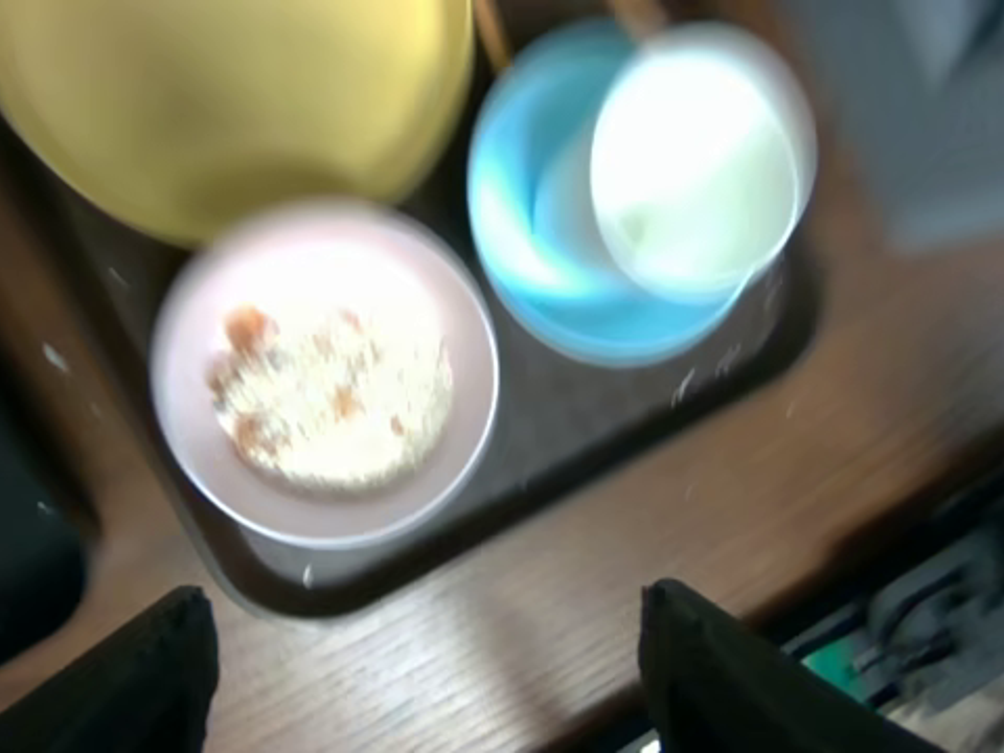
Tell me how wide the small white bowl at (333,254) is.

About 12.3 cm.

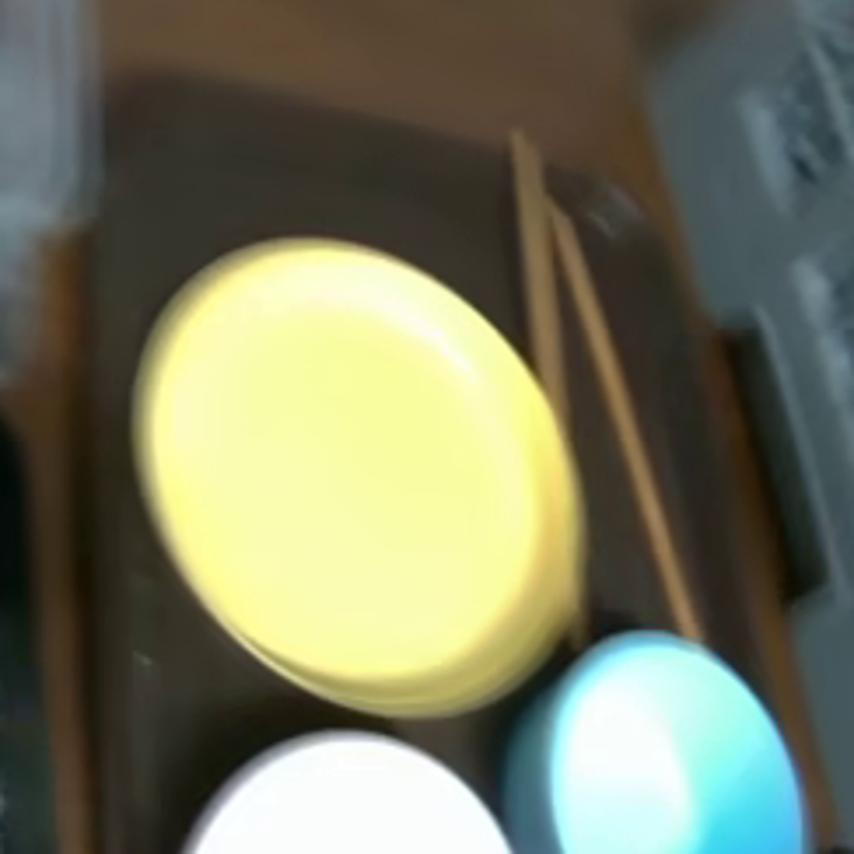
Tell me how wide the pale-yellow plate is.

About 19.2 cm.

